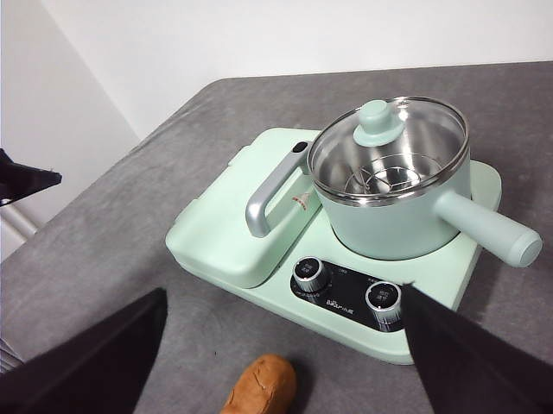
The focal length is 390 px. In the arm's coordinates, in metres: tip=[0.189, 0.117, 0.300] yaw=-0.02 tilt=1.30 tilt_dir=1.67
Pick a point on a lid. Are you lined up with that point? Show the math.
Lid: at (396, 147)
Going straight down, the gripper lands: below the image
Error right in the image: about 0.068 m
Error up in the image: about 0.270 m
Image right, in the arm's axes = (cos(yaw), sin(yaw)) = (cos(-0.02), sin(-0.02)) = (1.000, -0.020)
Image up, in the arm's axes = (-sin(yaw), cos(yaw)) = (0.020, 1.000)
Move = error right * image right + error up * image up = 0.068 * (1.000, -0.020) + 0.270 * (0.020, 1.000) = (0.073, 0.269) m
Target = tip + move = (0.189, 0.117) + (0.073, 0.269) = (0.262, 0.386) m
Length of the move = sqrt(0.073^2 + 0.269^2) = 0.279 m
Lined up (within 0.02 m)? 0.279 >= 0.02, so no
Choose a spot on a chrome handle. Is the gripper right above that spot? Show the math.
Chrome handle: at (256, 219)
Going straight down, the gripper lands: below the image
Error right in the image: about -0.097 m
Error up in the image: about 0.253 m
Image right, in the arm's axes = (cos(yaw), sin(yaw)) = (cos(-0.02), sin(-0.02)) = (1.000, -0.020)
Image up, in the arm's axes = (-sin(yaw), cos(yaw)) = (0.020, 1.000)
Move = error right * image right + error up * image up = -0.097 * (1.000, -0.020) + 0.253 * (0.020, 1.000) = (-0.092, 0.255) m
Target = tip + move = (0.189, 0.117) + (-0.092, 0.255) = (0.097, 0.372) m
Length of the move = sqrt((-0.092)^2 + 0.255^2) = 0.271 m
Lined up (within 0.02 m)? 0.271 >= 0.02, so no
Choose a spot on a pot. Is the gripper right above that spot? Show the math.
Pot: at (377, 197)
Going straight down, the gripper lands: below the image
Error right in the image: about 0.035 m
Error up in the image: about 0.199 m
Image right, in the arm's axes = (cos(yaw), sin(yaw)) = (cos(-0.02), sin(-0.02)) = (1.000, -0.020)
Image up, in the arm's axes = (-sin(yaw), cos(yaw)) = (0.020, 1.000)
Move = error right * image right + error up * image up = 0.035 * (1.000, -0.020) + 0.199 * (0.020, 1.000) = (0.039, 0.198) m
Target = tip + move = (0.189, 0.117) + (0.039, 0.198) = (0.228, 0.315) m
Length of the move = sqrt(0.039^2 + 0.198^2) = 0.202 m
Lined up (within 0.02 m)? 0.202 >= 0.02, so no
